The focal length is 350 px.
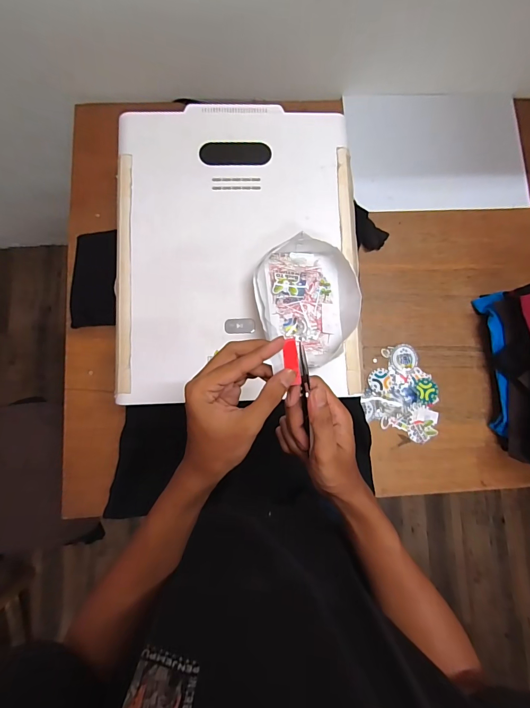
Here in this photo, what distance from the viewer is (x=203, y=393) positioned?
314 mm

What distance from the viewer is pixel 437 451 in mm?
722

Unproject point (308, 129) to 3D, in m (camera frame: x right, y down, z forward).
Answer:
(0.076, -0.388, 0.604)

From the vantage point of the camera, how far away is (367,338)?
29.73 inches

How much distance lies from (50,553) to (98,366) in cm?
112.3

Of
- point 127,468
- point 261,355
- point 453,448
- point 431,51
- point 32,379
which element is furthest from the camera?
point 32,379

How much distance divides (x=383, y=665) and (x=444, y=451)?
1.776ft

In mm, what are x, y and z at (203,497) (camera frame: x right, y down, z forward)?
(-60, 140, 340)

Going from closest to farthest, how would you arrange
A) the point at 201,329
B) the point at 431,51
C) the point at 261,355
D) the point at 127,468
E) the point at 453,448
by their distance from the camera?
the point at 261,355, the point at 201,329, the point at 127,468, the point at 453,448, the point at 431,51

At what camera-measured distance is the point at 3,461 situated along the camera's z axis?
118.4cm

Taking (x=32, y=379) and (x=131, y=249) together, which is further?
(x=32, y=379)

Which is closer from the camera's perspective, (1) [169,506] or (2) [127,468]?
(1) [169,506]

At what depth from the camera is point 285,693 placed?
0.25 metres

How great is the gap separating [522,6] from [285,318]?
861 mm

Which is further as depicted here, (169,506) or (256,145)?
(256,145)

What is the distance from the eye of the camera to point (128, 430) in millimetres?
637

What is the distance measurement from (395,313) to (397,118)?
521mm

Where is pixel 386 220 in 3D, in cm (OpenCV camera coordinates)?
(26.9, -29.6, 77.4)

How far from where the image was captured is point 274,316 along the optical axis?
0.56 metres

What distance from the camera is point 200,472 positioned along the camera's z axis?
324mm

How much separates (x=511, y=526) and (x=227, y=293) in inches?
64.83

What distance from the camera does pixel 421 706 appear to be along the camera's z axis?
0.24 metres

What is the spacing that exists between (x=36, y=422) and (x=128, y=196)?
3.465ft
